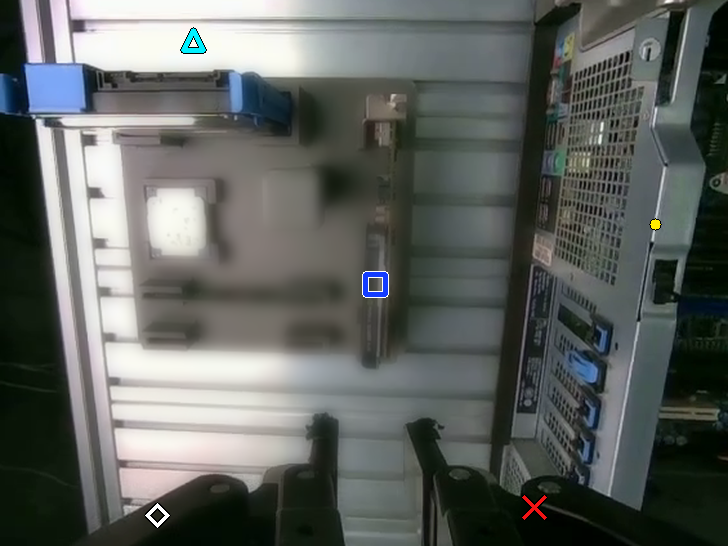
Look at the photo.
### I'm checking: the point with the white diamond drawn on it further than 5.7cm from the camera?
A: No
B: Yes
B

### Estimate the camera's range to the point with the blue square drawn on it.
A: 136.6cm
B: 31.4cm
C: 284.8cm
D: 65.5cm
B

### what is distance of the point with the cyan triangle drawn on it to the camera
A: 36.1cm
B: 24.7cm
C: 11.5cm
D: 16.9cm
A

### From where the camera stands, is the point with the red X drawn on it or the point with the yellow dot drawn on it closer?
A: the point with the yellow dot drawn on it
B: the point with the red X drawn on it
B

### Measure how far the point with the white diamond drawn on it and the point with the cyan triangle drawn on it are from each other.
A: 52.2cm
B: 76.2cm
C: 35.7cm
C

